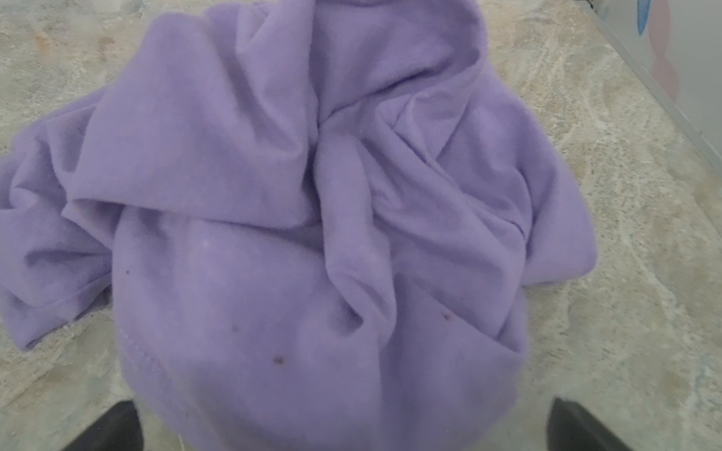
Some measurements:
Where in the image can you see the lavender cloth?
column 297, row 195
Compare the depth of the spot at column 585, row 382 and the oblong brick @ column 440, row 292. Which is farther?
not in frame
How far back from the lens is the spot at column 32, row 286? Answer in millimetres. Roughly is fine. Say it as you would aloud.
one hundred fifty-five millimetres
